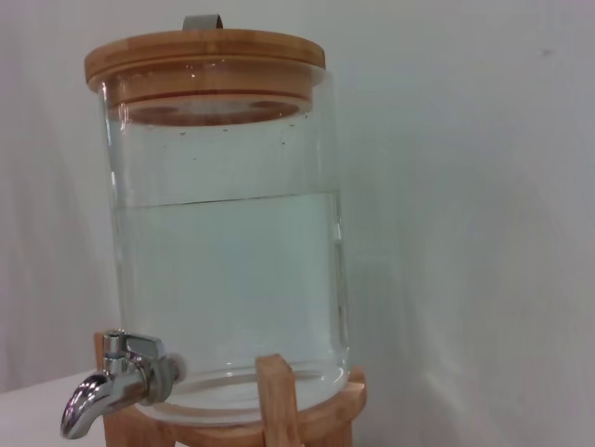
The vertical direction in the picture that takes the wooden lid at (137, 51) to the jar is down.
Shifting the jar at (219, 129) onto where the chrome faucet at (139, 372) is means going, along the camera's axes, 5 cm to the left, 14 cm down and 0 cm forward.
